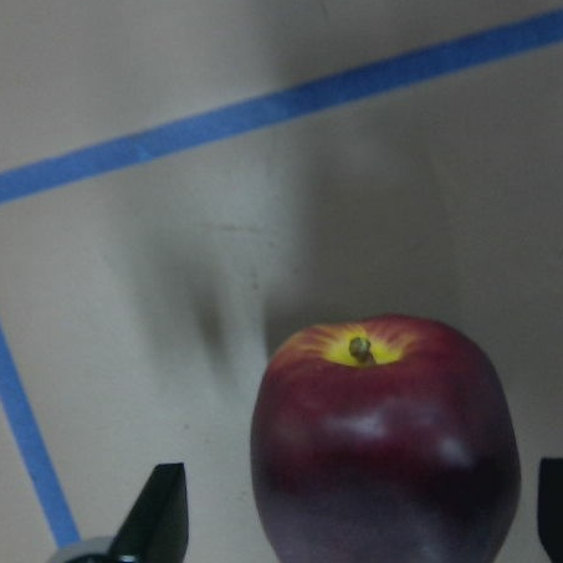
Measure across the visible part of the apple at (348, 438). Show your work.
Actual size ≈ 7.5 cm
Edge pixels: (250, 438), (515, 438)
Size in the image = 515 - 250 = 265 px
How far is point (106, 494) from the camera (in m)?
0.186
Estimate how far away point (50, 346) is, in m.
0.177
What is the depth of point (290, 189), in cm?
16.8
